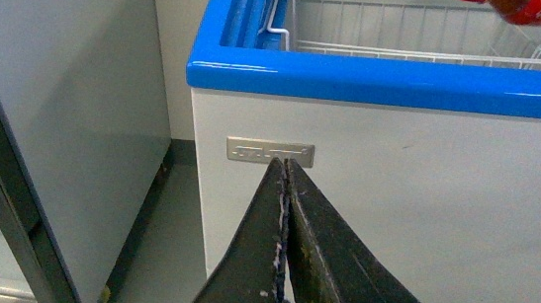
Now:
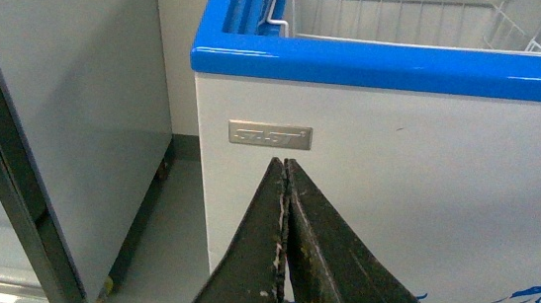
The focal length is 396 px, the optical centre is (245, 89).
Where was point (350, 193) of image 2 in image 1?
[352, 211]
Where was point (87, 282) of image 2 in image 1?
[83, 292]
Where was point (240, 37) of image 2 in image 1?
[238, 50]
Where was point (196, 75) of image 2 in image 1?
[192, 90]
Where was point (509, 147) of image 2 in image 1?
[520, 166]
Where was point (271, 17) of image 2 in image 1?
[271, 25]
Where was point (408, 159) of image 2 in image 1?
[414, 177]
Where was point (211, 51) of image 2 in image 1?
[207, 66]
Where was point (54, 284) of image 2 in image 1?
[48, 295]
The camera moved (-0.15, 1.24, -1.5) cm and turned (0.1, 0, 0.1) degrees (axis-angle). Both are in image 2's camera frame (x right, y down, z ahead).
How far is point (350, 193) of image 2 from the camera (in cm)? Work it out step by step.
Match in image 1: (352, 211)
Lens distortion: small
With the camera's turn undone = (352, 211) rotated by (-0.1, 0, -0.1) degrees = (352, 212)
Disparity in y = 212 - 193 = 19 px
Pixels from centre = 212 - 89 = 123 px
Depth = (focal length * move down - pixels from centre * move ahead) / disparity = (396 * 1.24 - 123 * (-1.5)) / 19 = (491.04 - (-184.5)) / 19 = 675.54 / 19 = 35.6 cm
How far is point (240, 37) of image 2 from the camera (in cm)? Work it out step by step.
Match in image 1: (238, 50)
Lens distortion: small
With the camera's turn undone = (238, 50) rotated by (-0.1, 0, -0.1) degrees = (238, 51)
Disparity in y = 51 - 37 = 14 px
Pixels from centre = 51 - 89 = -38 px
Depth = (focal length * move down - pixels from centre * move ahead) / disparity = (396 * 1.24 - (-38) * (-1.5)) / 14 = (491.04 - 57) / 14 = 434.04 / 14 = 31.0 cm
